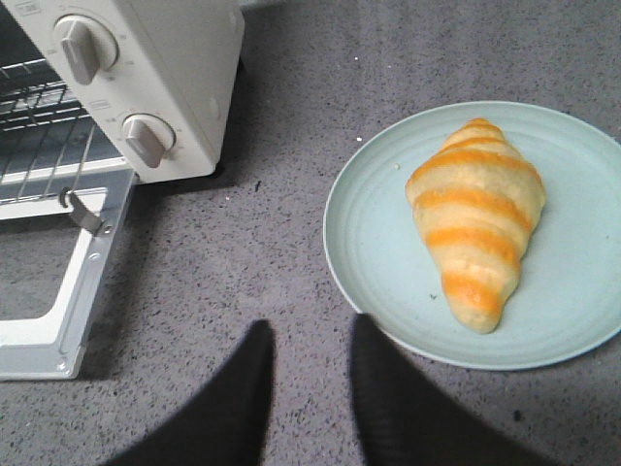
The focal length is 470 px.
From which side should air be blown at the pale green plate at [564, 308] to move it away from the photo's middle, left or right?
Left.
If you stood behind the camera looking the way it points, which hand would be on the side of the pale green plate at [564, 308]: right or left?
Right.
